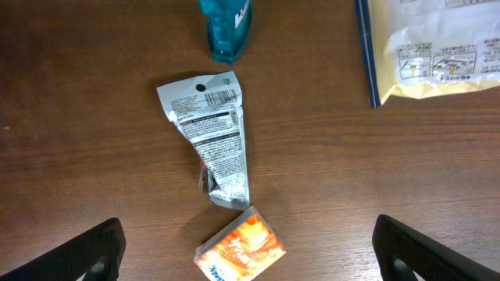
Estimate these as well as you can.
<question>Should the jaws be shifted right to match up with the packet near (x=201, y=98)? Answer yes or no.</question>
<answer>no</answer>
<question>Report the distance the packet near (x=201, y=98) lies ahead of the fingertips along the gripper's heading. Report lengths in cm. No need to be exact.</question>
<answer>around 16 centimetres</answer>
